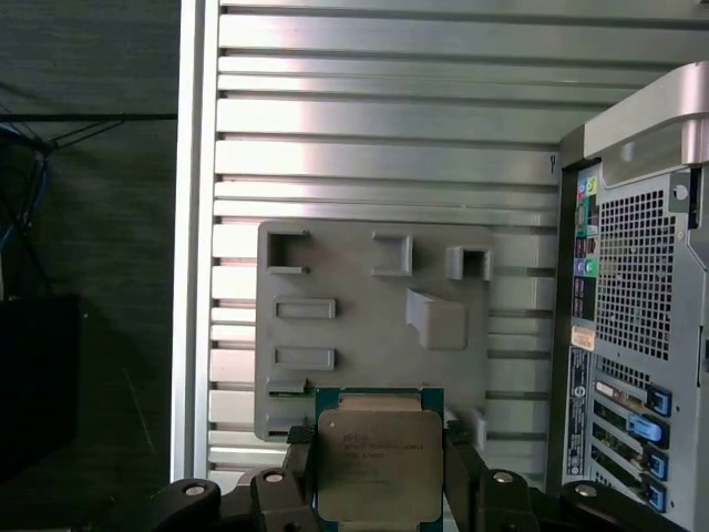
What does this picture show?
It shows a robot-style gripper with a processor chip over a gray plate on a ridged metal surface, next to a computer case.
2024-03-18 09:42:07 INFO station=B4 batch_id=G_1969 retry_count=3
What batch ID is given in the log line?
The batch ID is G_1969.
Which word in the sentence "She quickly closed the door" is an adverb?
The adverb is "quickly".
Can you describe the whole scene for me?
A black gripper holds a square processor chip with a metal lid above a gray plate that has raised holders on it. The plate sits on a ridged silver metal surface, with a computer case showing its ports and vents on the right. The area on the left is dark, with some cables visible.
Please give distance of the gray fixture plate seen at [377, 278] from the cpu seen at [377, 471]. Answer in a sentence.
Measured point to point, the gray fixture plate seen at [377, 278] and the cpu seen at [377, 471] are 27.1 cm apart.
